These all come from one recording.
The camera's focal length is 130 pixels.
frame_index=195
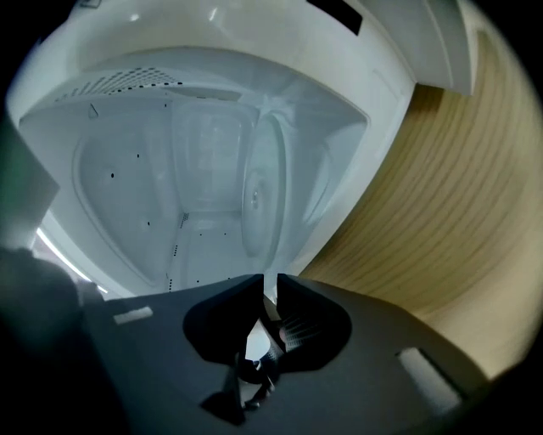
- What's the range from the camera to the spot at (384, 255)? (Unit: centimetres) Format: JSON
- {"estimate_cm": 7.6}
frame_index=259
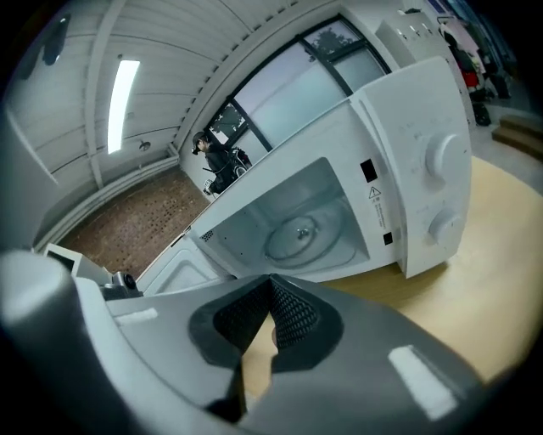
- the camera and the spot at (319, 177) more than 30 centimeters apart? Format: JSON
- {"estimate": true}
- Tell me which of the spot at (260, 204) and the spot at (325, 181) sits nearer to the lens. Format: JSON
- {"estimate": "spot at (325, 181)"}
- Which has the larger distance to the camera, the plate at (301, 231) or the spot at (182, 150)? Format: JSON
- {"estimate": "spot at (182, 150)"}
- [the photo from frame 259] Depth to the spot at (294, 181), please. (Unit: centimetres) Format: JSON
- {"estimate_cm": 38.8}
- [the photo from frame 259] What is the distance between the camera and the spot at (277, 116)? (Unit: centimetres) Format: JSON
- {"estimate_cm": 188.6}
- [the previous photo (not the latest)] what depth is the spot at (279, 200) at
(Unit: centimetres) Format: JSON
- {"estimate_cm": 15.1}
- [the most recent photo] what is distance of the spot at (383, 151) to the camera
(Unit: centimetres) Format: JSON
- {"estimate_cm": 7.5}
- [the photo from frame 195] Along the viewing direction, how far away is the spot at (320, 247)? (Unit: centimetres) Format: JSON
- {"estimate_cm": 12.0}
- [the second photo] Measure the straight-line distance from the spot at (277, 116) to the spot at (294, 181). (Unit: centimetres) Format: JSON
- {"estimate_cm": 216.8}
